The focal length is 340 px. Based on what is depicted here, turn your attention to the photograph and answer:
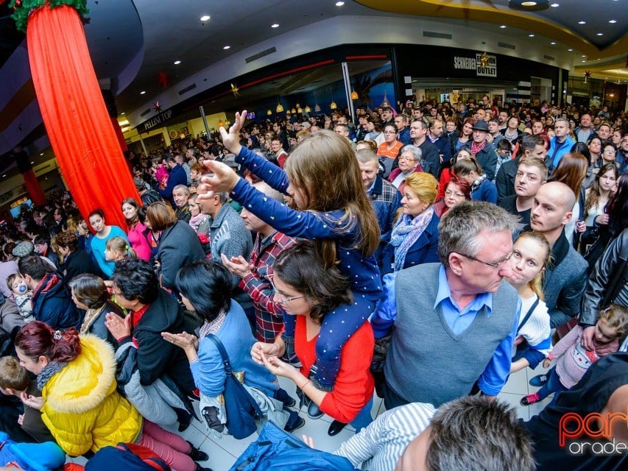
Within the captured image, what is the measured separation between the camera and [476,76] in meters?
14.6

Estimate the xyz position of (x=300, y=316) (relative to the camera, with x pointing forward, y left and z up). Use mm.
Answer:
(1495, 59, -359)

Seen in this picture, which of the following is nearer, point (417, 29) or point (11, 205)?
point (417, 29)

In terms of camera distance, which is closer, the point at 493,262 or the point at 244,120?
the point at 493,262

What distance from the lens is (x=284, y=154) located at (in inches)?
191

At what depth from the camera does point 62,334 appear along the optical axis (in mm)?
1753

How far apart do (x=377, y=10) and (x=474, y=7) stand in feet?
9.07

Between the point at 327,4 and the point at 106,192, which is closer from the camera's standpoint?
the point at 106,192

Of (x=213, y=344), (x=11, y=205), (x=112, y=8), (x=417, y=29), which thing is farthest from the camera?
(x=11, y=205)

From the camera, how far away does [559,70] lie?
19.5m

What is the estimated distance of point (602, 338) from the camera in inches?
67.8

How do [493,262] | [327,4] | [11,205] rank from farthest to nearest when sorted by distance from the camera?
[11,205] > [327,4] > [493,262]

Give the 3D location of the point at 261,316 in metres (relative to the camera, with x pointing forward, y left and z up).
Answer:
(2.23, 0.34, -0.53)

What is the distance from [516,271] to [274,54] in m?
12.6

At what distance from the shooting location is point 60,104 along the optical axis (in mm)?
4703

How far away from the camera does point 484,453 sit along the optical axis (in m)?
0.64

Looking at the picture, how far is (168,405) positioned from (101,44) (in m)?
10.5

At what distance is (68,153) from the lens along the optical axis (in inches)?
189

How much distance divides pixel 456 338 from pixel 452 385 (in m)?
0.21

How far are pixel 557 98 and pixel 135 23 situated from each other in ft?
73.9

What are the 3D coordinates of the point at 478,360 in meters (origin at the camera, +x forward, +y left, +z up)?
(1.18, -0.59, -0.45)

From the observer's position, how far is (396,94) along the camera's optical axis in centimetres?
1204

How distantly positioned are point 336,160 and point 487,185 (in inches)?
95.4
